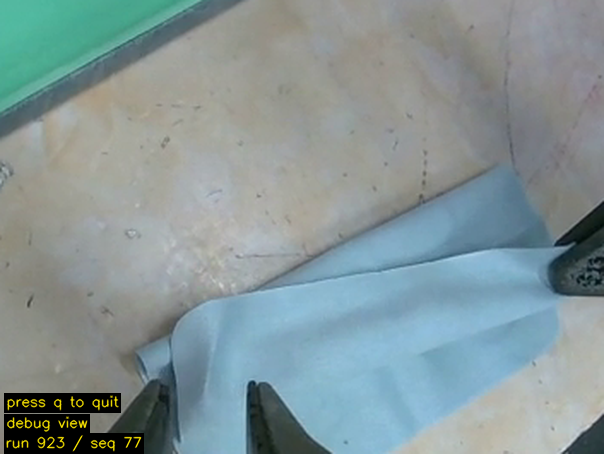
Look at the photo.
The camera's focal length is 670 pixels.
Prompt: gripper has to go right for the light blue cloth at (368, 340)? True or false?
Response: True.

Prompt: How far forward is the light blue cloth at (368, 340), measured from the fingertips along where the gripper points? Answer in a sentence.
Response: Along the tool axis, the light blue cloth at (368, 340) sits beyond the tool tip by 0.039 m.

